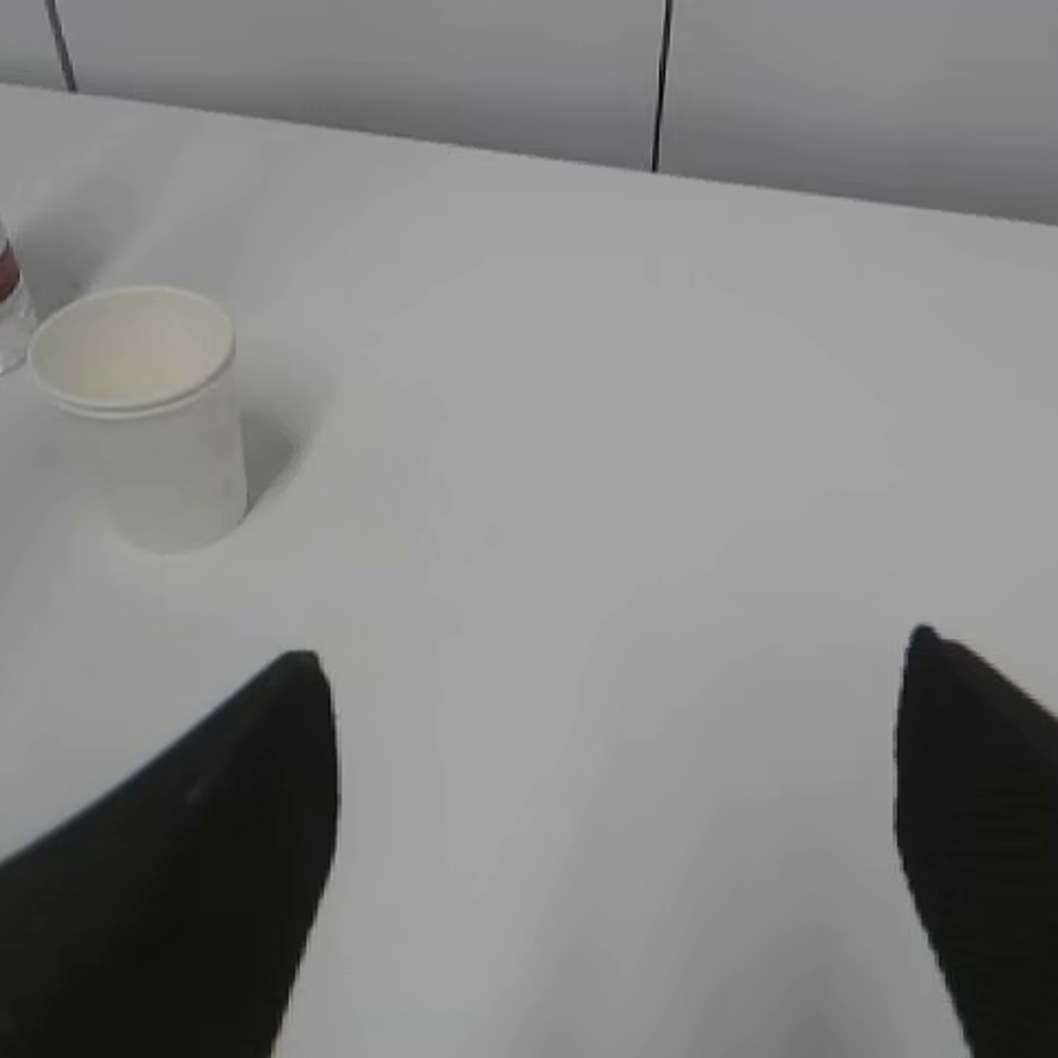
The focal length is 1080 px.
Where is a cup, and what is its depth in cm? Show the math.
Pixel: (131, 362)
Edges: (103, 294), (230, 529)
Size in the image = √((230 - 103)² + (529 - 294)²) = 267 px
Actual size ≈ 10.7 cm
Distance = focal length × actual size / size in the image = 1080 × 10.7 / 267 = 43.3 cm
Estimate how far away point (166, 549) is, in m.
0.458
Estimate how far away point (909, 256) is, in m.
0.670
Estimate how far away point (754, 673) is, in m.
0.437
